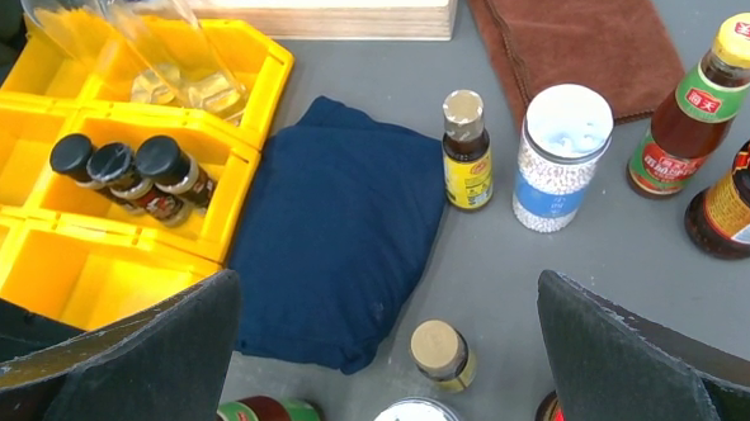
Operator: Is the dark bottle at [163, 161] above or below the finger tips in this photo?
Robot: above
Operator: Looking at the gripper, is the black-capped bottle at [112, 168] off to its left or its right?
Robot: left
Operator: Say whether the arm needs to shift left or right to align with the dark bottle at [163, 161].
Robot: left
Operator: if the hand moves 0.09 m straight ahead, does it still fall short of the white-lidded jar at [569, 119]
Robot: yes
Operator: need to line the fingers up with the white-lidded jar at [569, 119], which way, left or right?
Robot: right
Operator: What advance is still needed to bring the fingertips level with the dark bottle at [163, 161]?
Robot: 0.224 m
